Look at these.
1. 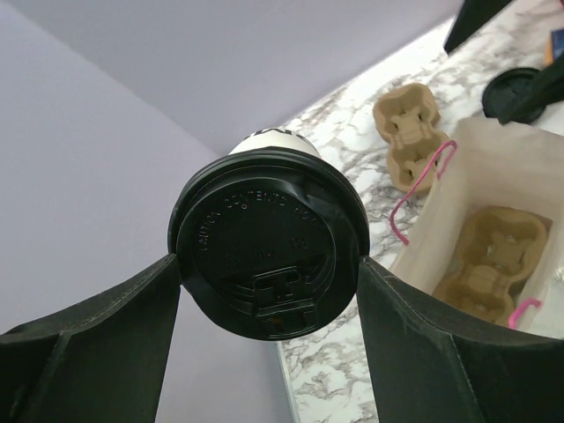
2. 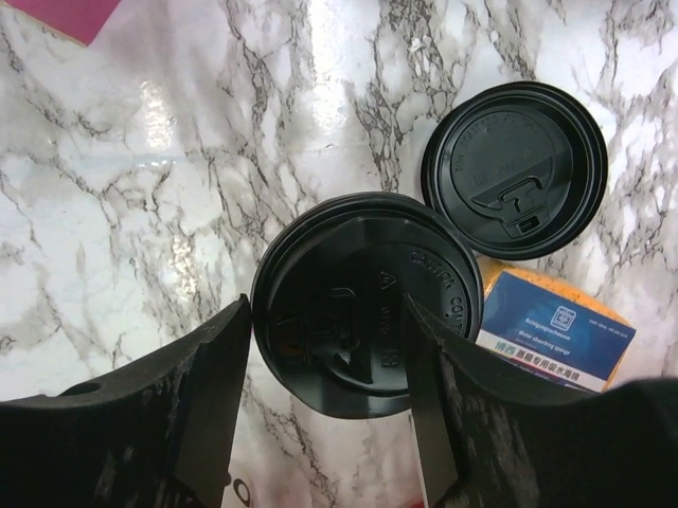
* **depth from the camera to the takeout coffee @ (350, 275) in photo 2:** 15 cm
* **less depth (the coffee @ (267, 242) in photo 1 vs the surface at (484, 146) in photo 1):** The coffee @ (267, 242) in photo 1
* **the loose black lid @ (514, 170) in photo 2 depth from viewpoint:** 23 cm
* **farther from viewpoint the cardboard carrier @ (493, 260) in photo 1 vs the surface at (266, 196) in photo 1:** The cardboard carrier @ (493, 260) in photo 1
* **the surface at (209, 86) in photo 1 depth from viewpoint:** 72 cm
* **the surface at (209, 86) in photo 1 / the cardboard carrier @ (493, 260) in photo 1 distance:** 62 cm
